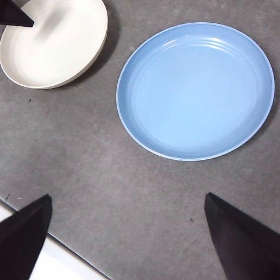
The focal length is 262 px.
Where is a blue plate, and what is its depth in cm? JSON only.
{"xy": [196, 90], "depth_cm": 36.5}
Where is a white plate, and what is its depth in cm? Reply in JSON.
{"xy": [53, 43], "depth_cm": 45.6}
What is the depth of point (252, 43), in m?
0.341
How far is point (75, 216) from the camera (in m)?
0.355
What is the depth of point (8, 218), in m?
0.097
